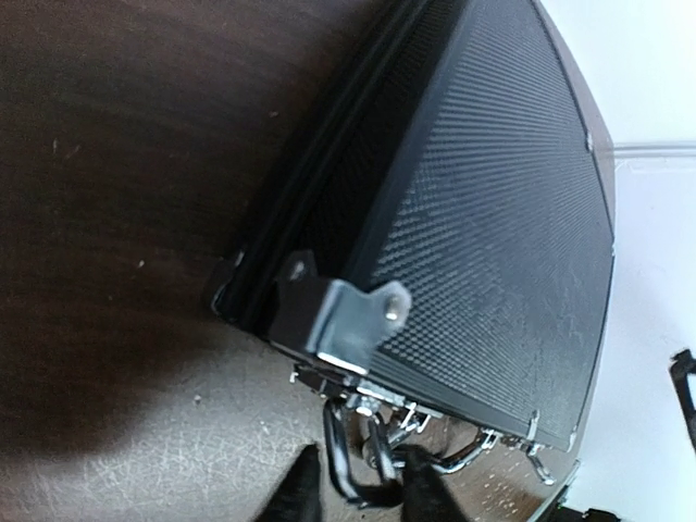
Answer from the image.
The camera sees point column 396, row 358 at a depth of 8 cm.
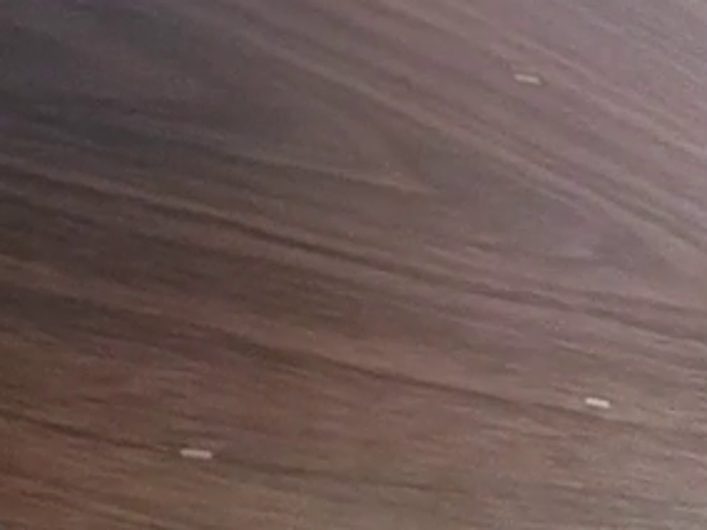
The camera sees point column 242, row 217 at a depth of 22 cm.
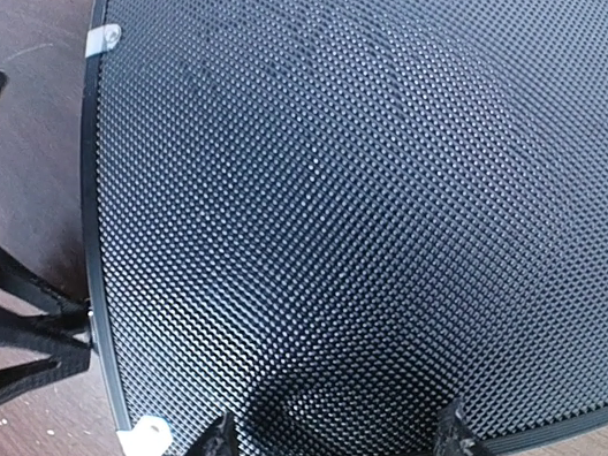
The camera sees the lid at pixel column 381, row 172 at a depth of 10 cm.
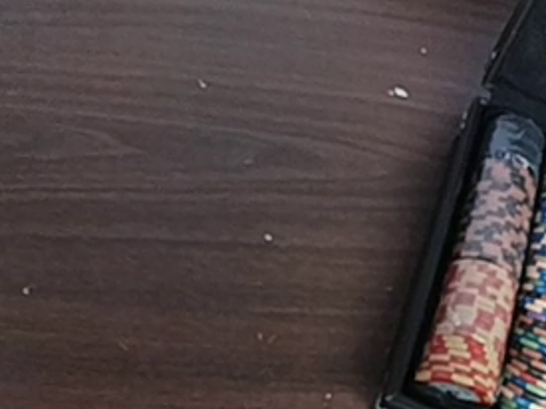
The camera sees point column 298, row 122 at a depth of 40 cm.
